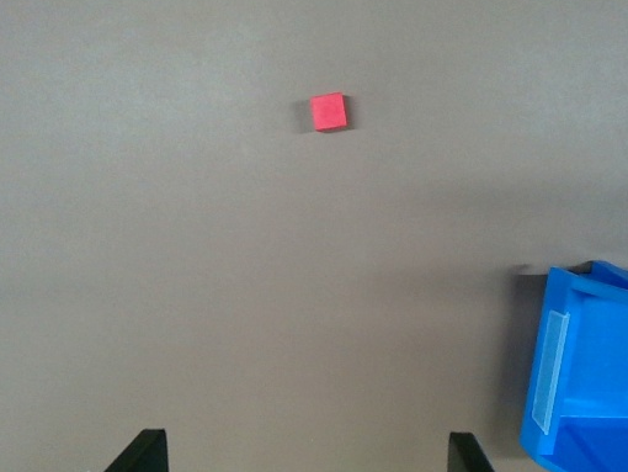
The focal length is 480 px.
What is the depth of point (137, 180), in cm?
55.9
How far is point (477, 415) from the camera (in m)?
0.63
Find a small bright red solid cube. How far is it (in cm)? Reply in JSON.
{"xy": [328, 107], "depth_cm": 51.0}
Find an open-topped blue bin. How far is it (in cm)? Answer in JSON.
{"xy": [626, 415], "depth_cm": 62.9}
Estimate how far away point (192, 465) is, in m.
0.66
